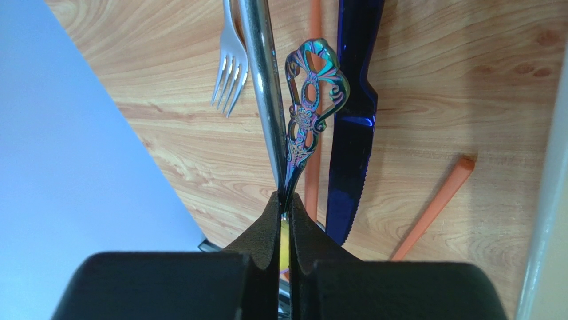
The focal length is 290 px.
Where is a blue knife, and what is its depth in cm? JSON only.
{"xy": [367, 16], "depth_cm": 11.5}
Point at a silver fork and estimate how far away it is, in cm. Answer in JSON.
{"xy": [233, 59], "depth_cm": 18.3}
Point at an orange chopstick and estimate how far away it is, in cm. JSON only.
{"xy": [464, 167], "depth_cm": 12.8}
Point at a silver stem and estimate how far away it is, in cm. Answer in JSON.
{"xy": [255, 14], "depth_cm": 10.0}
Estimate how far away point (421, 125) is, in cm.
13.4
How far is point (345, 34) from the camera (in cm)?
12.3
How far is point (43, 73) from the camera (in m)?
0.358
